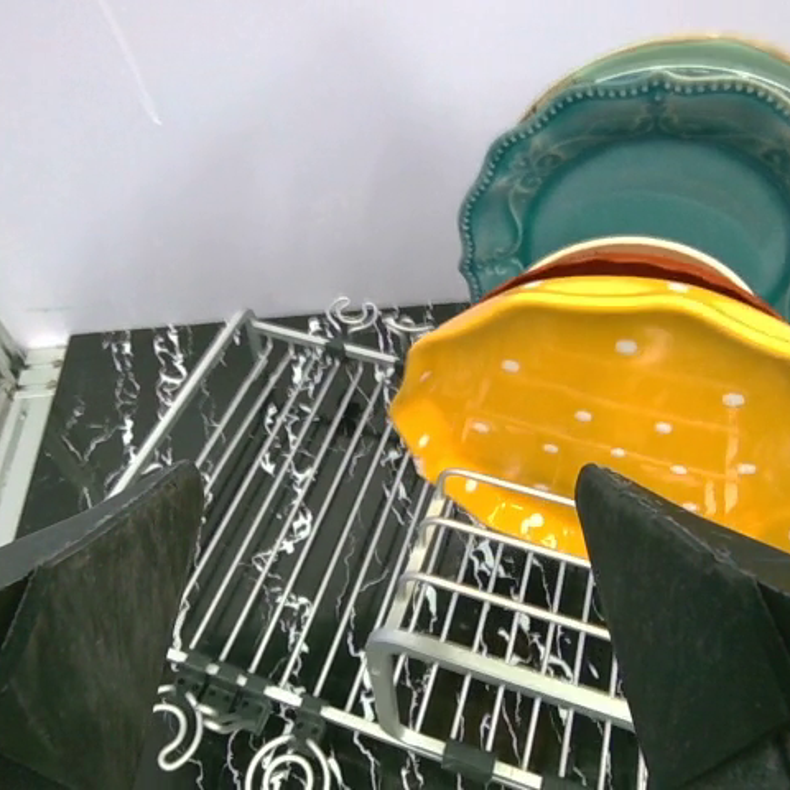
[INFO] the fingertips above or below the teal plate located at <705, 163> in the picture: below
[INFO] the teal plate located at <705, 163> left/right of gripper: right
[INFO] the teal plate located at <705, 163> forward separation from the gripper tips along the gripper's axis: 19.5 centimeters
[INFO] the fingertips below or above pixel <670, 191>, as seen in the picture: below
